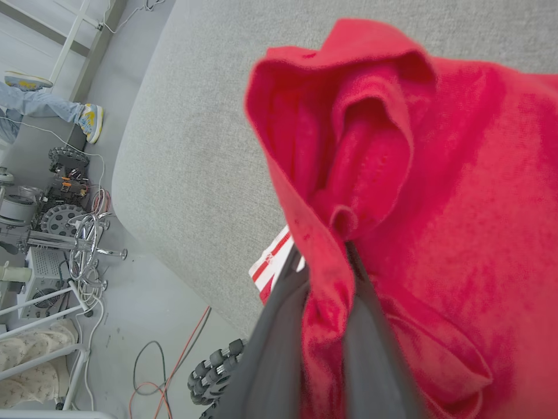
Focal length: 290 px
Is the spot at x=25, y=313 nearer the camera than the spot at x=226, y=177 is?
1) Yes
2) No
2) No
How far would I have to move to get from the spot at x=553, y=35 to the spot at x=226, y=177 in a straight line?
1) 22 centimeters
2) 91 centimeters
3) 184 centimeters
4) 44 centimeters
1) 22 centimeters
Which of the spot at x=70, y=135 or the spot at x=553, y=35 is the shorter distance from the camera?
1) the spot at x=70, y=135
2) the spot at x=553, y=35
2) the spot at x=553, y=35
